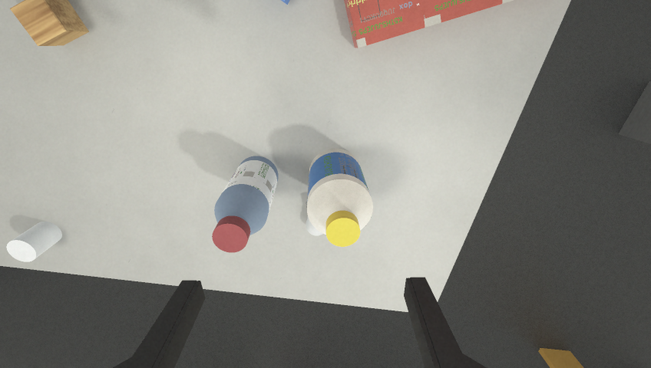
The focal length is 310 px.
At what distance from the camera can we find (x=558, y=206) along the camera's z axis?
1494 mm

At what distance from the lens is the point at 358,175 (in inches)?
12.57

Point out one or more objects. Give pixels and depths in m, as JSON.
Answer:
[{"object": "bottle", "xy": [338, 196], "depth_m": 0.283}, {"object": "block", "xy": [50, 21], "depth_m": 0.282}, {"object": "cylinder", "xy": [34, 241], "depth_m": 0.379}]

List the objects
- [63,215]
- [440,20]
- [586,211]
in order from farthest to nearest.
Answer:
1. [586,211]
2. [63,215]
3. [440,20]

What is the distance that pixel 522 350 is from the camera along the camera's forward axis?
1934 mm

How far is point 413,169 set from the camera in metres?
0.390

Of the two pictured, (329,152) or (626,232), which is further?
(626,232)

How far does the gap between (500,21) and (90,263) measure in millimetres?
604

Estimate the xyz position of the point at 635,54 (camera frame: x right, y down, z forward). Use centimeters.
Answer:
(122.1, -51.3, 120.8)

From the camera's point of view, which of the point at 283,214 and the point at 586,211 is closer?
the point at 283,214

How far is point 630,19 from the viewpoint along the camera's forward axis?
45.50 inches

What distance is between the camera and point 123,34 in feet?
1.044

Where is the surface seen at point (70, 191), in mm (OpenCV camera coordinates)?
(-326, 9, 391)

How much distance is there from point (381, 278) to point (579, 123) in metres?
1.382

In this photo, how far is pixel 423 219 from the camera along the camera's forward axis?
42.3cm

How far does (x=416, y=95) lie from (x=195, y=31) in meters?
0.249

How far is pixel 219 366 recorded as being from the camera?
1.923m

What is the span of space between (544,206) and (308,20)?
1.623 metres
